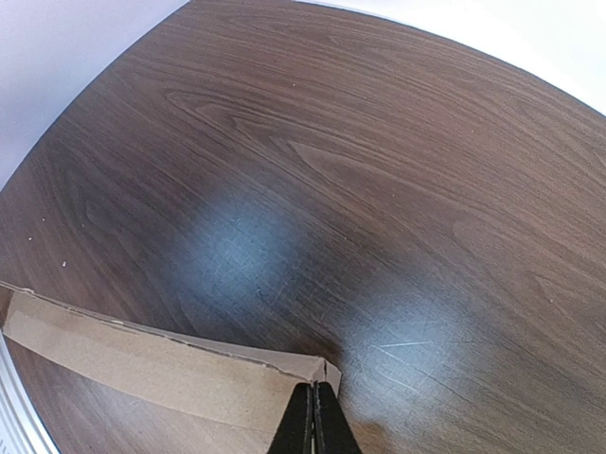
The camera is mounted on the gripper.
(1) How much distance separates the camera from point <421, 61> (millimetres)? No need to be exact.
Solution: approximately 335 millimeters
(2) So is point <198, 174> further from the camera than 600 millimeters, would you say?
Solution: no
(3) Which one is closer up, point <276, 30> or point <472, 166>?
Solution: point <472, 166>
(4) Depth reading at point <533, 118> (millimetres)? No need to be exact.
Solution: approximately 264 millimeters
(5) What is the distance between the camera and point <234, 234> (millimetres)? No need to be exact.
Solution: approximately 279 millimeters
